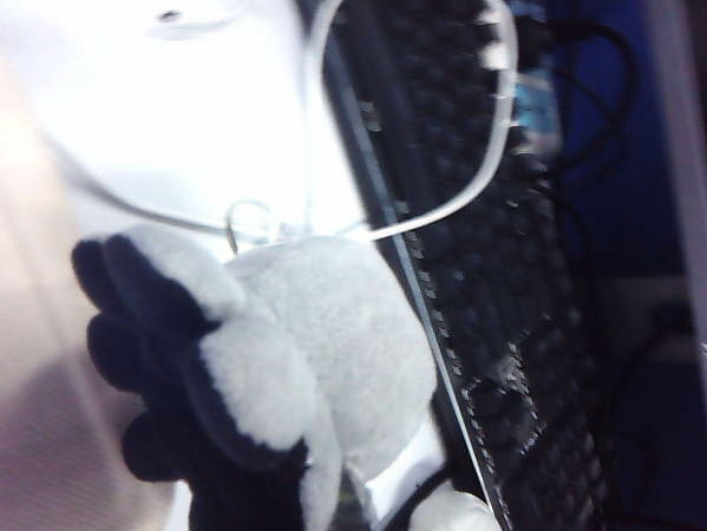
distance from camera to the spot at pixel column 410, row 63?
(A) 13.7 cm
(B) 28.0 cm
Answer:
B
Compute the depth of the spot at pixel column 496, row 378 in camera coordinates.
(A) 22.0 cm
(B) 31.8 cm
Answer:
B
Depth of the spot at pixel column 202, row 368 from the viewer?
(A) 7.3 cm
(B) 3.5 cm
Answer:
A
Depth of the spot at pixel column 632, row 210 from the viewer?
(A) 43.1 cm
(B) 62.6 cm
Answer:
A
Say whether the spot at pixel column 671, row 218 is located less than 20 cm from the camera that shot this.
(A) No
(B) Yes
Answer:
A
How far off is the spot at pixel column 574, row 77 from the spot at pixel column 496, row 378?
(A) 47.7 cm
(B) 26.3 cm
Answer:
B
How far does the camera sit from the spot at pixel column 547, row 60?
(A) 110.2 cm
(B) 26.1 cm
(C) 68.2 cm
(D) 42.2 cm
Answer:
D
